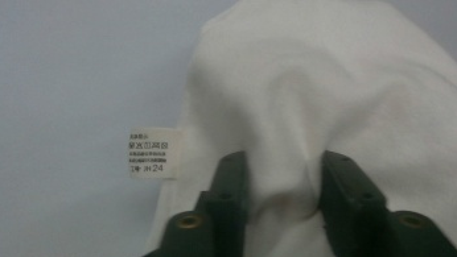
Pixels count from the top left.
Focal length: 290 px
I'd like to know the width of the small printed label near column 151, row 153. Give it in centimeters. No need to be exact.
about 2 centimeters
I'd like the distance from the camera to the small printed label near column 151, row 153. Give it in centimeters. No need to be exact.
about 12 centimeters
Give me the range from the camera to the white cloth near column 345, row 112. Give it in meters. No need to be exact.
about 0.13 meters
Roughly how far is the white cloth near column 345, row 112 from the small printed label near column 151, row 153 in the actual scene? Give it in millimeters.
about 89 millimeters
